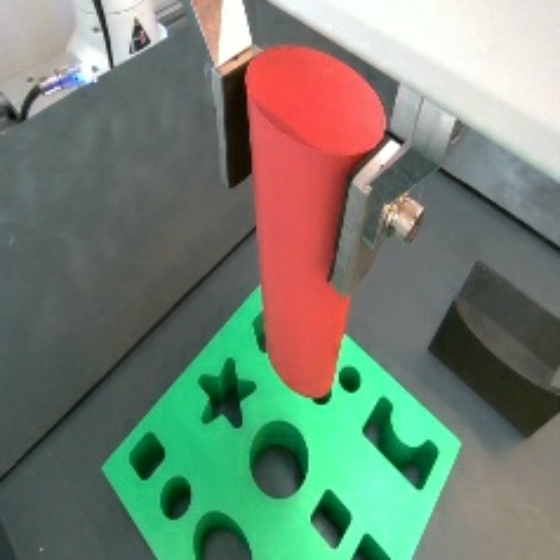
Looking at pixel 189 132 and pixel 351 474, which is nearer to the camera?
pixel 351 474

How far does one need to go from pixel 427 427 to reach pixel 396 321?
132 mm

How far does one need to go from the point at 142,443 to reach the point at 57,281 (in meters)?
0.16

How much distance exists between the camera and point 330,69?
0.14 metres

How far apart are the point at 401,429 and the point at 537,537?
15.2 centimetres

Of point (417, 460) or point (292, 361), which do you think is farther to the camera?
point (417, 460)

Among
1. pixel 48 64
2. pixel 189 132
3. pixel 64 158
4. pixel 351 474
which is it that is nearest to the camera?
pixel 351 474

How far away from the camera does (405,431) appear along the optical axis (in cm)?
34.1

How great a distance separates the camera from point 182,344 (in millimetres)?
432

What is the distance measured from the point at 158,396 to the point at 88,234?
15.2 cm

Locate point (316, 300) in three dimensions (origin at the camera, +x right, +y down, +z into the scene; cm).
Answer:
(1.6, 0.7, 16.7)

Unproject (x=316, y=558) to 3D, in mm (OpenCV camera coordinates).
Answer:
(29, 166, 289)

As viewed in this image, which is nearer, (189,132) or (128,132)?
(128,132)

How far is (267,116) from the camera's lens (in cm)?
12.4

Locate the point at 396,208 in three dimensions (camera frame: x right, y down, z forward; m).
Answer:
(0.038, -0.018, 0.122)

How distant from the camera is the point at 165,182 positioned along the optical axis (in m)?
0.44

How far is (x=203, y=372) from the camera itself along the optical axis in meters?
0.36

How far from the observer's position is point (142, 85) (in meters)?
0.41

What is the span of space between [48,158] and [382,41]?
388 mm

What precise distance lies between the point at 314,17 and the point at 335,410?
30.0 cm

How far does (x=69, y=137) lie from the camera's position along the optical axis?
374 mm

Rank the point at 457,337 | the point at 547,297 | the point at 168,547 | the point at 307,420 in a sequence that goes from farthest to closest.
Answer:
1. the point at 547,297
2. the point at 457,337
3. the point at 307,420
4. the point at 168,547

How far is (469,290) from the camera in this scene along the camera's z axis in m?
0.44
